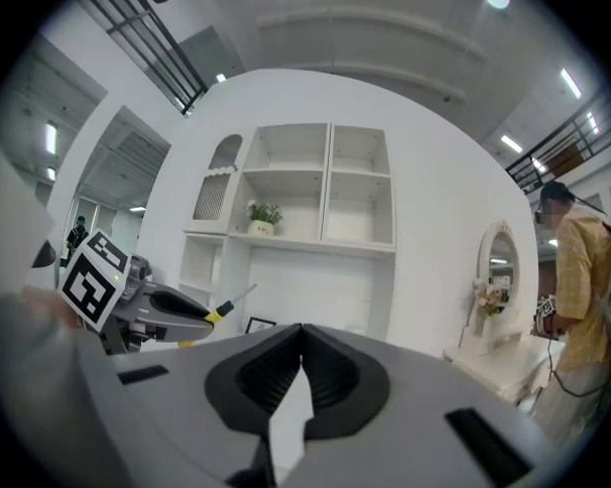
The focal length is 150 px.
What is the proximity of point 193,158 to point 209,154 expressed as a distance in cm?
59.9

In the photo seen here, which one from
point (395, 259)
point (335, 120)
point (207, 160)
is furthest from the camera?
point (335, 120)

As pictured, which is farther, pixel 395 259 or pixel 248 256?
pixel 248 256

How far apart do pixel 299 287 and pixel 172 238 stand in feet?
3.38

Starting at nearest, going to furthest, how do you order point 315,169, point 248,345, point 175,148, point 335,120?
1. point 248,345
2. point 315,169
3. point 335,120
4. point 175,148

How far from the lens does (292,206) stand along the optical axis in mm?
866

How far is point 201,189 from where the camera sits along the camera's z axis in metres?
0.68

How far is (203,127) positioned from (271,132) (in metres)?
1.09

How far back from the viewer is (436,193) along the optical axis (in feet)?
2.57

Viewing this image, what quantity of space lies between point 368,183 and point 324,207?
263mm

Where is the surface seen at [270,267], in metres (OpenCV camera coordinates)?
(-0.192, 0.131, 0.818)

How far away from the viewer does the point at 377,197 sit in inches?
29.16

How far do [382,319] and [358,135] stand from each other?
902 millimetres

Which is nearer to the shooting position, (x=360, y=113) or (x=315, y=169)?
(x=315, y=169)

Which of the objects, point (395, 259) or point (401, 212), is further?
point (401, 212)

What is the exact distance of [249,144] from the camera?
0.69m

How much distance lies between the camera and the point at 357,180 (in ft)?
2.12

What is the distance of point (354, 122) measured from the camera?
932mm

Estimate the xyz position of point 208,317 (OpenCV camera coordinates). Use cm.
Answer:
(-14.0, 10.4, 18.2)

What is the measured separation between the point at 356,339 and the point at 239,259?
73.7cm

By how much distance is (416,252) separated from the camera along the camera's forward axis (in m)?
0.74

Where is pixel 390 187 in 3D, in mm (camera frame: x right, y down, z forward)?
(357, -241, 570)

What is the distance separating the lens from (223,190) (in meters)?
0.66
